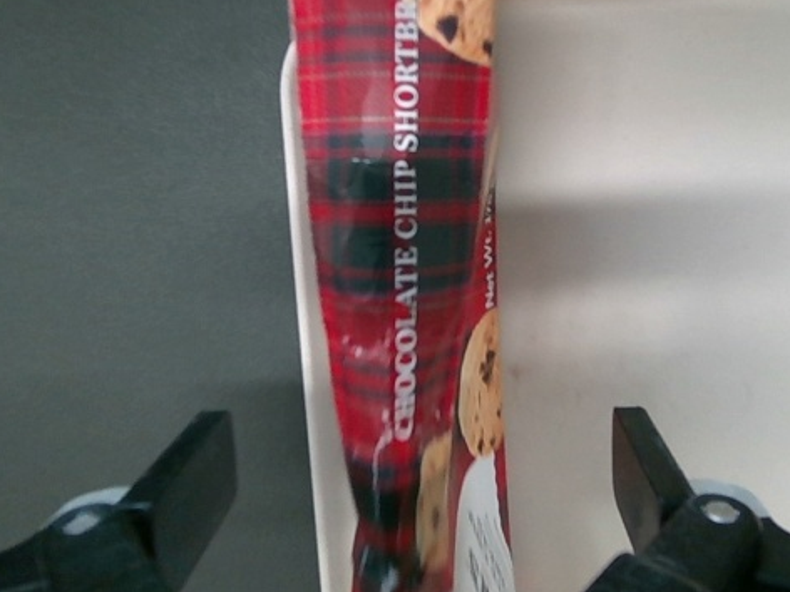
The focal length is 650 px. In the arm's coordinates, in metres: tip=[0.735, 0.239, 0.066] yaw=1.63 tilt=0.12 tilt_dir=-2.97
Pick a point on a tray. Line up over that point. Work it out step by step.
Tray: at (750, 158)
Where the gripper would land: (418, 412)
Gap right in the picture ≈ 0.108 m
Gap up in the picture ≈ 0.064 m
Picture right, in the arm's axes = (cos(yaw), sin(yaw)) = (cos(1.63), sin(1.63)) = (-0.059, 0.998)
Picture up, in the arm's axes = (-sin(yaw), cos(yaw)) = (-0.998, -0.059)
Move = gap right · picture right + gap up · picture up = 0.108 · (-0.059, 0.998) + 0.064 · (-0.998, -0.059) = (-0.070, 0.104) m
New position = tip + move = (0.735, 0.239) + (-0.070, 0.104) = (0.665, 0.343) m
Distance to move = √((-0.070)² + 0.104²) = 0.125 m
Lined up before moving (within 0.02 m)? 0.125 ≥ 0.02, so no
